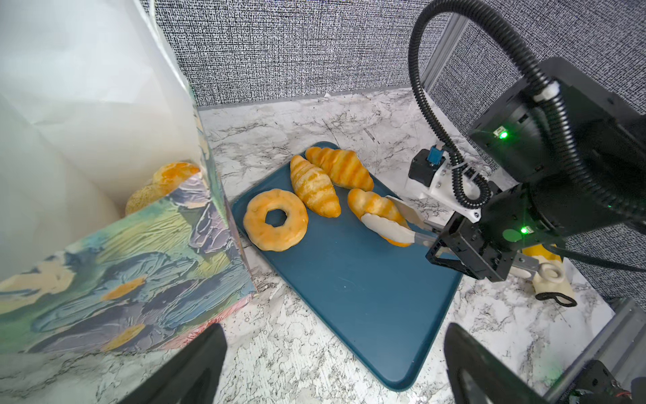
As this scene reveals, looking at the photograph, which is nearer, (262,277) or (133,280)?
(133,280)

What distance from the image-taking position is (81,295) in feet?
0.384

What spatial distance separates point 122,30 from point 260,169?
260 millimetres

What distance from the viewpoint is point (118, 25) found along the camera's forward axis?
20.3cm

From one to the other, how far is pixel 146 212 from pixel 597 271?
0.777 meters

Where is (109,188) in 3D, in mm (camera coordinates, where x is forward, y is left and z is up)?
(297, 294, 23)

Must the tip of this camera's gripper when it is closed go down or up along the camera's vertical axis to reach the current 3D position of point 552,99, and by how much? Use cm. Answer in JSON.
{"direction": "up", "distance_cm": 11.7}

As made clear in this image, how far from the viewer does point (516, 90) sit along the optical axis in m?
0.170

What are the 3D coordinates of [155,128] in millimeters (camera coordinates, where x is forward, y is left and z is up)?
(282, 222, 92)

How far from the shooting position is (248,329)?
0.315 m

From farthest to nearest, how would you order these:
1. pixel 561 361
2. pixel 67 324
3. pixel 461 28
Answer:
1. pixel 461 28
2. pixel 561 361
3. pixel 67 324

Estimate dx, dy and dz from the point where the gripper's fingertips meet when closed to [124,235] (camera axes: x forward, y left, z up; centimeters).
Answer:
(1.3, 9.8, 3.8)

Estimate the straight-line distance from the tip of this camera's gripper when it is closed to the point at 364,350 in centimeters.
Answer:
28.0

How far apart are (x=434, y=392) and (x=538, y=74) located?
0.375 m

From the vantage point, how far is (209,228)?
0.147 metres

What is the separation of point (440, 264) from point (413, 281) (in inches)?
3.60

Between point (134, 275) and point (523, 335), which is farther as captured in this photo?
point (523, 335)

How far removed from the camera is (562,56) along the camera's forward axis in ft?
1.581

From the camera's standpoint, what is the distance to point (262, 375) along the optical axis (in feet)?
0.965

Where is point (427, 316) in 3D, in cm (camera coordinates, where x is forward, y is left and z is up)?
(37.0, -15.5, -16.8)

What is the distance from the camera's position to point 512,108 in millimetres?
166

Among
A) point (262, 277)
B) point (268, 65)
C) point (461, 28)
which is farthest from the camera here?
point (461, 28)

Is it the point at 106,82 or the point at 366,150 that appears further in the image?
the point at 366,150

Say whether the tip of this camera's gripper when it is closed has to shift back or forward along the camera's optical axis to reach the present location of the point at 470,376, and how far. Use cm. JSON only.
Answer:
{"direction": "back", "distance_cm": 2.1}

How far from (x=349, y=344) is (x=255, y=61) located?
557 mm

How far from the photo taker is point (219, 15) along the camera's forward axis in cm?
42.0

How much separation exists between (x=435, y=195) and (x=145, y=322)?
11.82 inches
